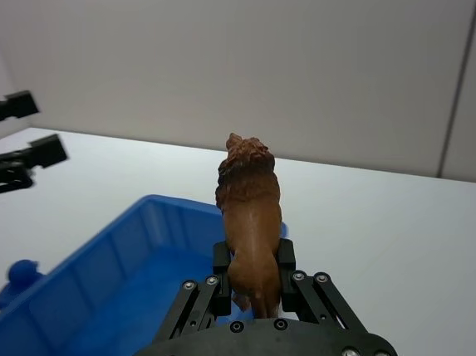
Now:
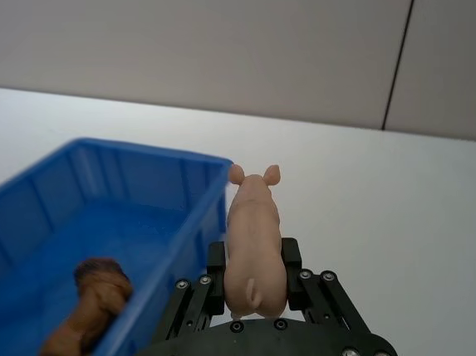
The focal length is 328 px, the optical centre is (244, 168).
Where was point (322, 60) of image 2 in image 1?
[373, 109]
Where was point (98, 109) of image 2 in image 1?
[162, 155]
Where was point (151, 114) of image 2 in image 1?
[209, 159]
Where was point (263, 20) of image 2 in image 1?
[314, 74]
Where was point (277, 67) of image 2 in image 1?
[328, 116]
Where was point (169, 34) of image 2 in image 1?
[226, 88]
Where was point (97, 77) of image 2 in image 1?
[161, 125]
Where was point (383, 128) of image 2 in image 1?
[439, 175]
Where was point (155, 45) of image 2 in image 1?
[213, 97]
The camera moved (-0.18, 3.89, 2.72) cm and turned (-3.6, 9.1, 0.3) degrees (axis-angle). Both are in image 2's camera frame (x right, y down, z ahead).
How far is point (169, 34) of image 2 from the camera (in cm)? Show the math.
Same point in image 1: (226, 88)
Lens distortion: small
With the camera's turn undone = (226, 88) rotated by (3.6, -9.1, -0.3) degrees = (172, 64)
Shift in y = 64 - 34 = 30 px
Pixels from centre = 64 - 168 = -104 px
Depth = (focal length · move down - pixels from centre · move ahead) / shift = (328 · 3.89 - (-104) · 2.72) / 30 = (1275.92 - (-282.88)) / 30 = 1558.8 / 30 = 52.0 cm
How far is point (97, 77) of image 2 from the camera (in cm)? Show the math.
Same point in image 1: (161, 125)
Lens distortion: small
With the camera's turn undone = (161, 125) rotated by (3.6, -9.1, -0.3) degrees = (101, 101)
Shift in y = 101 - 77 = 24 px
Pixels from centre = 101 - 168 = -67 px
Depth = (focal length · move down - pixels from centre · move ahead) / shift = (328 · 3.89 - (-67) · 2.72) / 24 = (1275.92 - (-182.24)) / 24 = 1458.16 / 24 = 60.8 cm
